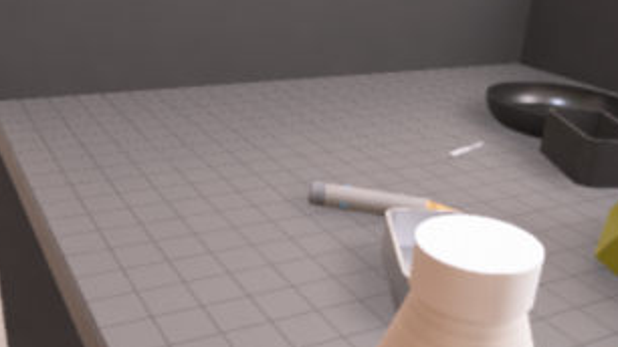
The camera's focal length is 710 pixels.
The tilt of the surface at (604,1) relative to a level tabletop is 90°.
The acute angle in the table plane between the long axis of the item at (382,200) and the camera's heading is 77°.
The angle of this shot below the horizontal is 21°.
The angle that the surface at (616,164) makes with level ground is 90°.
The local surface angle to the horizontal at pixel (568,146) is 90°.
